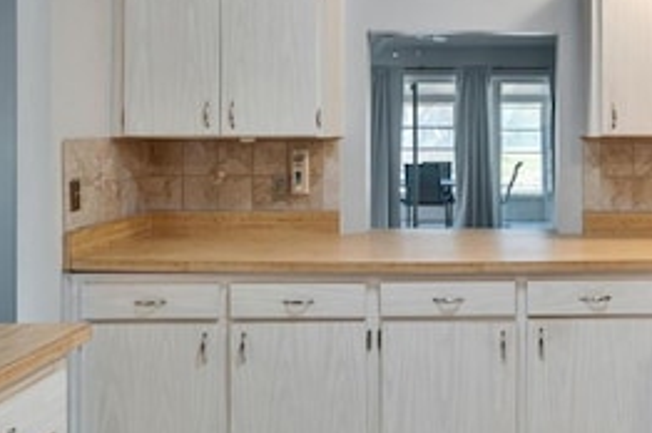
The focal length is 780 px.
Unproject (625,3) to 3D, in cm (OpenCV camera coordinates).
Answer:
(123, -87, 297)

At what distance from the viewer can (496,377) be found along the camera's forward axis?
2929 millimetres

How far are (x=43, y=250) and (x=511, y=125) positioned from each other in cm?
377

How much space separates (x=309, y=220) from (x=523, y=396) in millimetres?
1287

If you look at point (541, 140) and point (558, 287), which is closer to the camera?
point (558, 287)

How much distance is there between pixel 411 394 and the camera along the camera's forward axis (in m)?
2.99

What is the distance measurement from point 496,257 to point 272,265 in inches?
32.6

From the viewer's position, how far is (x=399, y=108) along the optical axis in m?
5.95

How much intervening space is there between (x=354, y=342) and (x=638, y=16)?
1714 millimetres

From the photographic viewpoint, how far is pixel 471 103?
595 cm

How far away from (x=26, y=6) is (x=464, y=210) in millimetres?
3789

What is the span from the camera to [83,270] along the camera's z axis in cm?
316

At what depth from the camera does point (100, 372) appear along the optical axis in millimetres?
3188

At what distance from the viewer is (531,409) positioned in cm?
291

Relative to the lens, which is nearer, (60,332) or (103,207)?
(60,332)

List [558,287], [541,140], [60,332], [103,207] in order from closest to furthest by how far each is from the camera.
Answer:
[60,332] → [558,287] → [103,207] → [541,140]

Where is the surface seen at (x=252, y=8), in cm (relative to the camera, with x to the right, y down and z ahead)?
(-29, -87, 329)

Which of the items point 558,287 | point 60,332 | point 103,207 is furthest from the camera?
point 103,207

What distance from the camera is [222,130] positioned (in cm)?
337

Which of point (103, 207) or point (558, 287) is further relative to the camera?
point (103, 207)

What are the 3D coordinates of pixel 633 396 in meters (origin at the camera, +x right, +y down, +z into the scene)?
(1.14, 0.67, 2.83)

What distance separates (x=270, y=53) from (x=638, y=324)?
182 centimetres

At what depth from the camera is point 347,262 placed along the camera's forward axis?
9.68 ft
